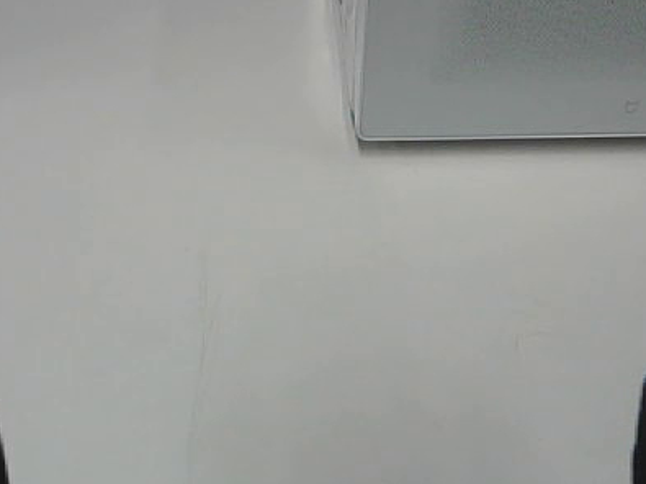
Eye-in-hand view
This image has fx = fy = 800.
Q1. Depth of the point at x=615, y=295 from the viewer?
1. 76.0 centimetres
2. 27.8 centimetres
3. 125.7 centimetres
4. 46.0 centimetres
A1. 4

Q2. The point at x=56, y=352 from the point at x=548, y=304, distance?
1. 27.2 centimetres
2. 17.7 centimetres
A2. 1

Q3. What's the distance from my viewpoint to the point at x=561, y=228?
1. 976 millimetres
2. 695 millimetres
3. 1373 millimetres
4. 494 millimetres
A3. 4

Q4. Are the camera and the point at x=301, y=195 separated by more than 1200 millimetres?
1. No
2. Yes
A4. 1

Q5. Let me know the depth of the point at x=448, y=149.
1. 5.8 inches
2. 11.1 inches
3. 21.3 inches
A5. 3

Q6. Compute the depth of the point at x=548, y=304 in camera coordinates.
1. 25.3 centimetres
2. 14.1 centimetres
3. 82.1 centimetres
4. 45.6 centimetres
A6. 4

